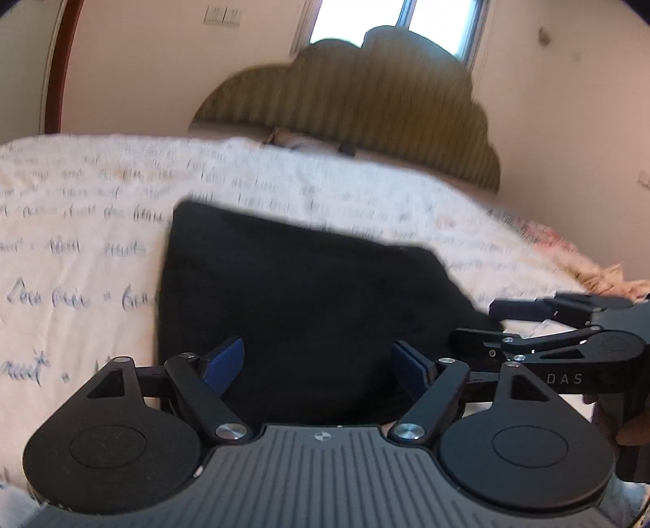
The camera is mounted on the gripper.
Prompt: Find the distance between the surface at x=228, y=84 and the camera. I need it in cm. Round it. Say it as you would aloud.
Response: One hundred nineteen centimetres.

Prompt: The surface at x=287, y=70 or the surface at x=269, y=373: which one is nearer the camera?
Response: The surface at x=269, y=373.

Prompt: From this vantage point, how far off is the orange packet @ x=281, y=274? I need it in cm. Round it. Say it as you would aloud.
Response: Not in frame.

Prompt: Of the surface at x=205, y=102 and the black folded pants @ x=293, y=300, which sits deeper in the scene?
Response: The surface at x=205, y=102.

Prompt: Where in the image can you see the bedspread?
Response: x=81, y=243

